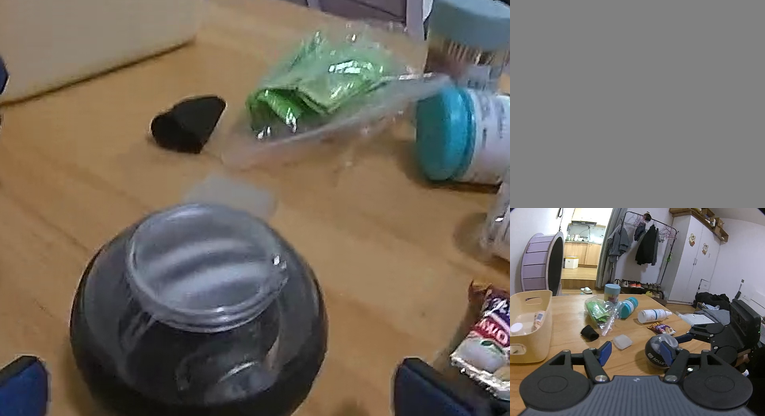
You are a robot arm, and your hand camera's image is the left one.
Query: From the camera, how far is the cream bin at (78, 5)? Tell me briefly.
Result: The estimated depth of the cream bin at (78, 5) from the camera is 32.2 cm.
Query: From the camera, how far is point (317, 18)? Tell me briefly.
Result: The estimated depth of point (317, 18) from the camera is 50.5 cm.
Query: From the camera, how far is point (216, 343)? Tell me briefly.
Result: The estimated depth of point (216, 343) from the camera is 12.3 cm.
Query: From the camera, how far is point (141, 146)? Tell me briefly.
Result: The estimated depth of point (141, 146) from the camera is 30.0 cm.
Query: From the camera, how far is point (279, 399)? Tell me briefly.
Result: The estimated depth of point (279, 399) from the camera is 12.6 cm.
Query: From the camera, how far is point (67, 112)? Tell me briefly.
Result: The estimated depth of point (67, 112) from the camera is 32.5 cm.
